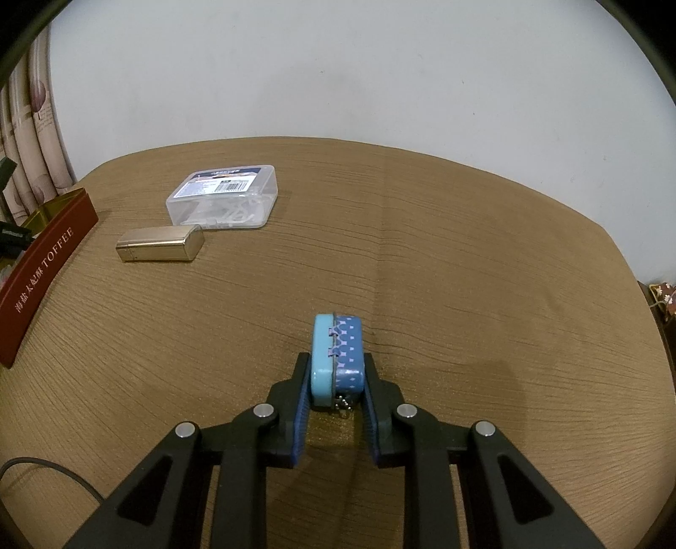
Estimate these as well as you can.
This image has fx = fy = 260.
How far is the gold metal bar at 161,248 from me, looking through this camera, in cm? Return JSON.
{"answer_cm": 17.1}
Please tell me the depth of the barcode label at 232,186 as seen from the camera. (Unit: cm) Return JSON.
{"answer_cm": 18.3}
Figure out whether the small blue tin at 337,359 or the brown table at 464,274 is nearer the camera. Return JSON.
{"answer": "small blue tin"}
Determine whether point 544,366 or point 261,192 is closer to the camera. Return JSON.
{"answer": "point 544,366"}
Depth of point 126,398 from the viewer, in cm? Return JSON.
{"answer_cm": 11.4}
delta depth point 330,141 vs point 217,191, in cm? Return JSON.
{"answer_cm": 17.1}
